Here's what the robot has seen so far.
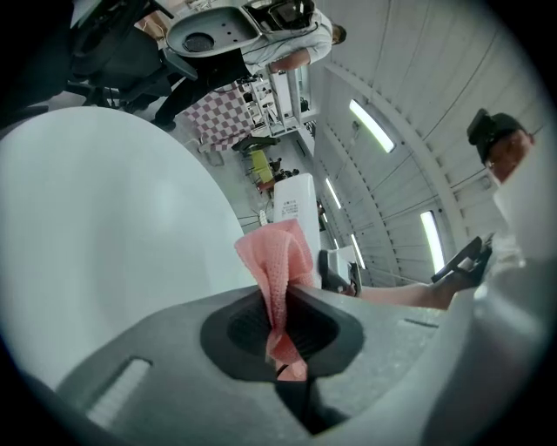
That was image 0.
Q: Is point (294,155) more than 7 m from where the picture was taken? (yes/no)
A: No.
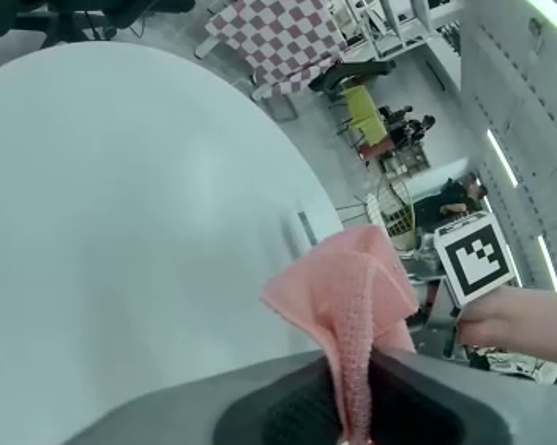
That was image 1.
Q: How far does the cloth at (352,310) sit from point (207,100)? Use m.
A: 0.25 m.
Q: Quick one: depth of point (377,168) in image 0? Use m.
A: 2.27 m.
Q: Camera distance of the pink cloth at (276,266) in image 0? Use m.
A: 0.09 m.
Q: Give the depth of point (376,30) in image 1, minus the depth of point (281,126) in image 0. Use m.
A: -0.74 m.
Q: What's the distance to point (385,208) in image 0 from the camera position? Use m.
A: 2.44 m.
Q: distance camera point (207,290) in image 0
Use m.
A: 0.17 m.
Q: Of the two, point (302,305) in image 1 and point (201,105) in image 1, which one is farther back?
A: Point (201,105) in image 1.
